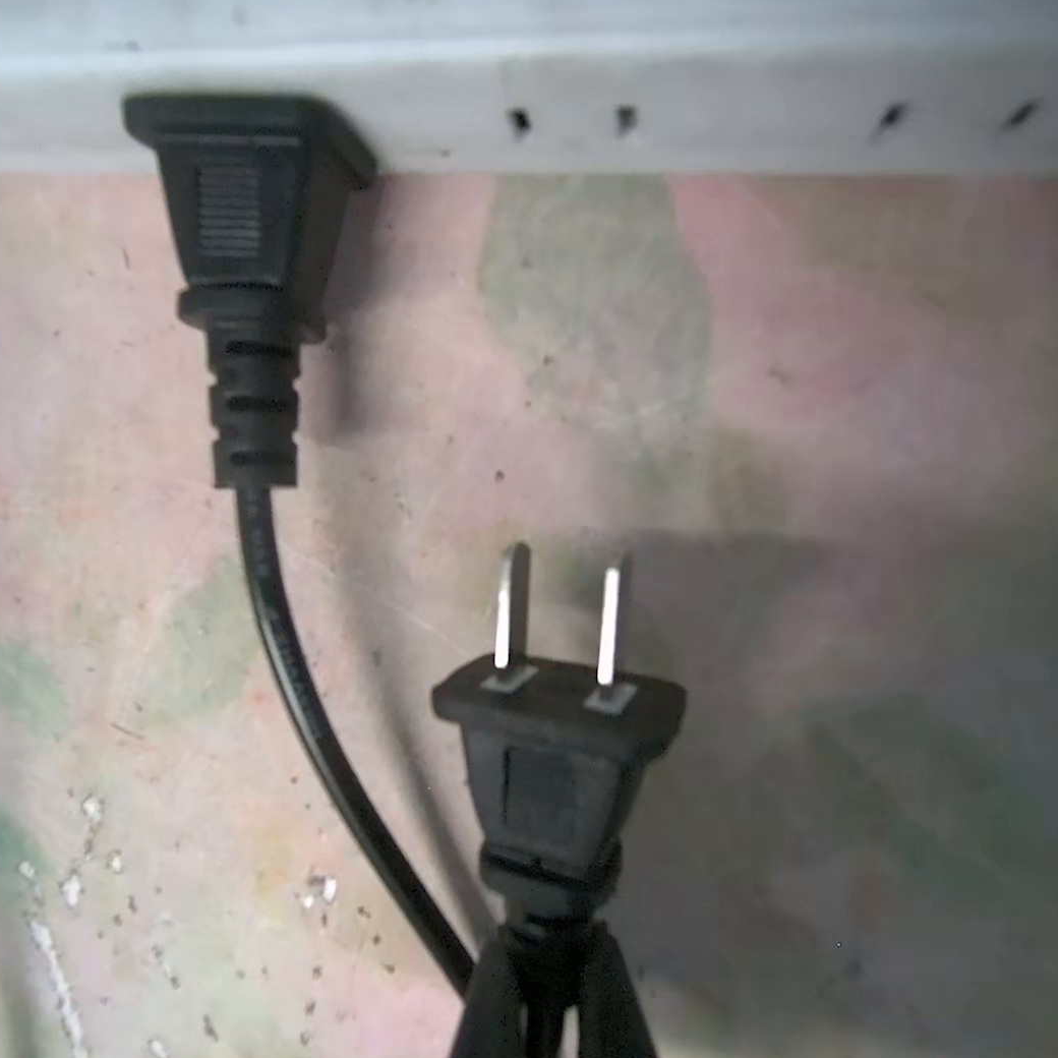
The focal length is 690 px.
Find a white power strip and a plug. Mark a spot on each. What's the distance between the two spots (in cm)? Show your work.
White power strip: at (607, 56), depth: about 7.1 cm
Plug: at (567, 730), depth: about 7.8 cm
Offset in the image plane: about 6.7 cm
Depth offset = 7.8 - 7.1 = 0.7 cm
Total distance = sqrt(offset in the image plane^2 + depth offset^2) = sqrt(6.7^2 + 0.7^2) = 6.7 cm
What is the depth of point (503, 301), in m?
0.103
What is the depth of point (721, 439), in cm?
9.8
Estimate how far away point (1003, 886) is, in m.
0.096
